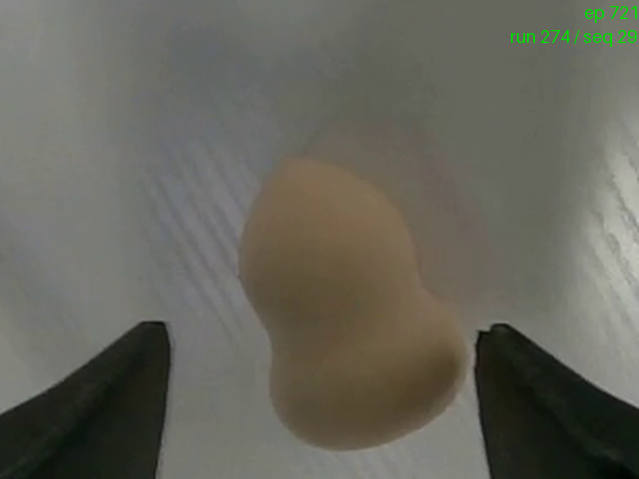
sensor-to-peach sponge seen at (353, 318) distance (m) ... 0.15
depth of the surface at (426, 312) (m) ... 0.15
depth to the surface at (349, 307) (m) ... 0.15
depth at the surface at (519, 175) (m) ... 0.16
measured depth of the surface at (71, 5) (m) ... 0.17
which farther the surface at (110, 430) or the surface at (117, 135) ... surface at (117, 135)
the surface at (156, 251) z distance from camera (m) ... 0.19
